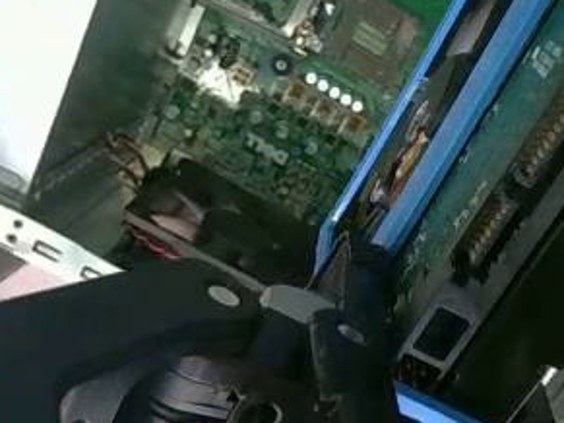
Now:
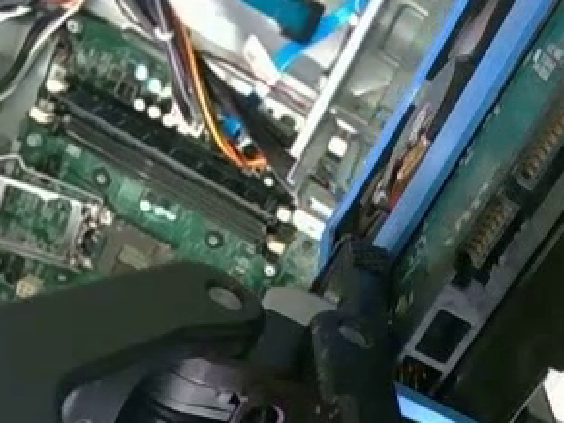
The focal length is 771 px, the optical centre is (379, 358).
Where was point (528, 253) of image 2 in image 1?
moved
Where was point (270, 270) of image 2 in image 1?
hidden
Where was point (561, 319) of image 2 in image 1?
moved
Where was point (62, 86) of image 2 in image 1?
out of view
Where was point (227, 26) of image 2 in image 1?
out of view
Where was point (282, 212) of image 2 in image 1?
out of view
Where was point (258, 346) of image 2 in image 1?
on the gripper
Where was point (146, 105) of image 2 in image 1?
out of view
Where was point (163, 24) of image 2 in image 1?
out of view
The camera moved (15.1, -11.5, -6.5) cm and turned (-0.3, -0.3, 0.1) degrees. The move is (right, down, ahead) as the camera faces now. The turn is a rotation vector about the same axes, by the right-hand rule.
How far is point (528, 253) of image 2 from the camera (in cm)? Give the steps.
Match in image 1: it moved, so can't triangulate
Depth by eye ≈ 12.2 cm
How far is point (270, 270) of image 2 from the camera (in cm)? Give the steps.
Match in image 1: hidden, so can't triangulate
Depth by eye ≈ 47.8 cm
